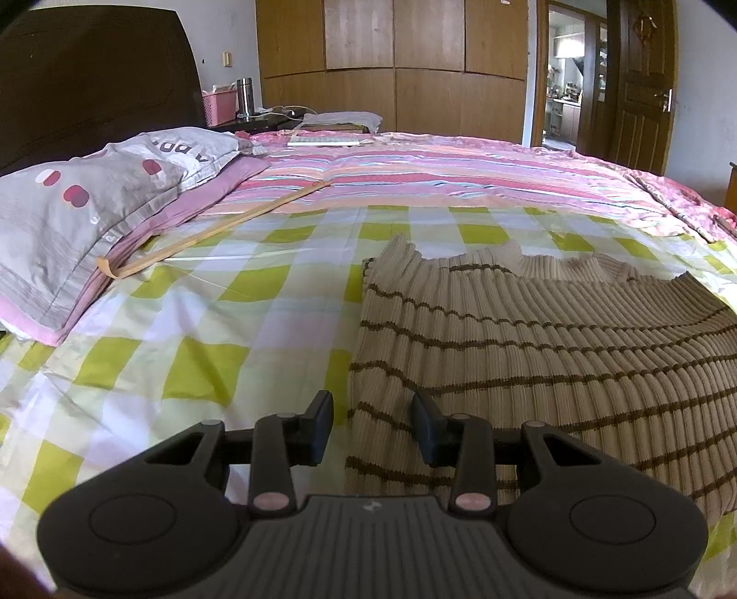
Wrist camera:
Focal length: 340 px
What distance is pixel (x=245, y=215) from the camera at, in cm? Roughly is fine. It's 46 centimeters away.
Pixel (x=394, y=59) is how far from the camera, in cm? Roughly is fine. Roughly 161 centimeters.
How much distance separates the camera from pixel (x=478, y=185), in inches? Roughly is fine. About 22 inches.
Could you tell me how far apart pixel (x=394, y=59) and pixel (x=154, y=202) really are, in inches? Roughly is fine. They're about 74 inches apart.
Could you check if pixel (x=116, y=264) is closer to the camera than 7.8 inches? No.
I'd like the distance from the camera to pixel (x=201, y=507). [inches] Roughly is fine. 2 inches or so.
